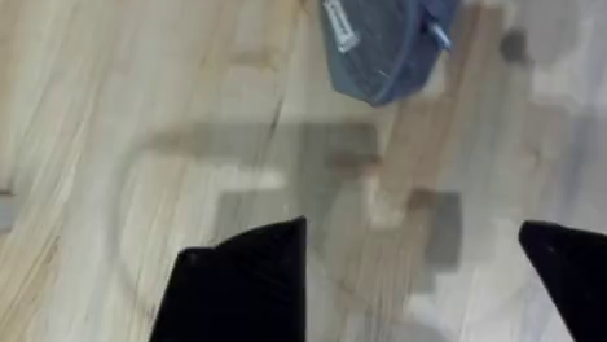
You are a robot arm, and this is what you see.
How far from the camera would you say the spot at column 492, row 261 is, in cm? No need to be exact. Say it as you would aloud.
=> thirty-seven centimetres
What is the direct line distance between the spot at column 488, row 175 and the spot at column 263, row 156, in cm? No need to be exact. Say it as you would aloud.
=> eighteen centimetres
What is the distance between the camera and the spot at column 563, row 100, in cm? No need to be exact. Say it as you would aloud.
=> thirty-eight centimetres
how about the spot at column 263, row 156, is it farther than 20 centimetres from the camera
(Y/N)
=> Y
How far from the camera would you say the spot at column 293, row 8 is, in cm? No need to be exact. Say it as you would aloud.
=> thirty-eight centimetres
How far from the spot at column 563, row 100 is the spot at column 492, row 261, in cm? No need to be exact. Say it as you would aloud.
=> fourteen centimetres
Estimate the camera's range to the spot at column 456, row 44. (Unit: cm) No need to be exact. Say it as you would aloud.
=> thirty-eight centimetres
